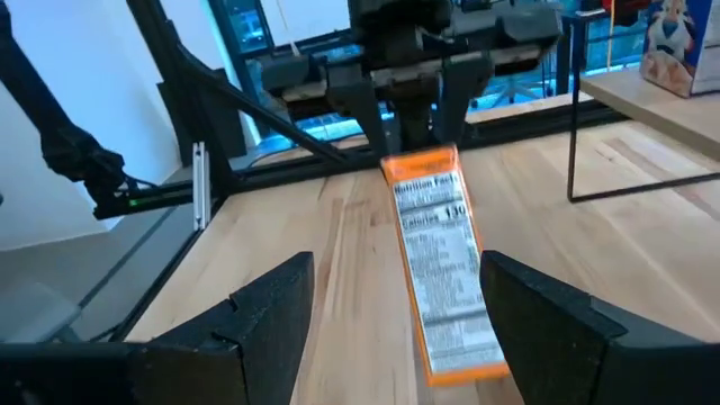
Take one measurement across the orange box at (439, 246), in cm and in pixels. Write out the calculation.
Actual size ≈ 11.8 cm
Edge pixels: (419, 152), (468, 380)
Size in the image = √((468 - 419)² + (380 - 152)²) = 233 px
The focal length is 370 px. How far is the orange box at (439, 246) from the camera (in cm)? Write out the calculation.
Depth = focal length × actual size / size in the image = 370 × 11.8 / 233 = 18.7 cm
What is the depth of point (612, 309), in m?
0.07
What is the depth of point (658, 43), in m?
0.29
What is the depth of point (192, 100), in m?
0.59
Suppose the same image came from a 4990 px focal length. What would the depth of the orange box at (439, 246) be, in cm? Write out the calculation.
Depth = focal length × actual size / size in the image = 4990 × 11.8 / 233 = 252.7 cm
